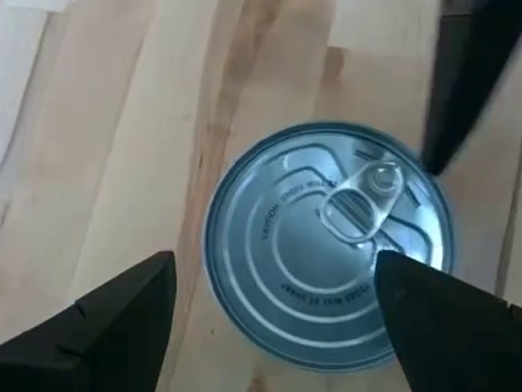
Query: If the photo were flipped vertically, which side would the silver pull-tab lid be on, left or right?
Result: Right.
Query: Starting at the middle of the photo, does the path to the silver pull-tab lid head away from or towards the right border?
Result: Towards.
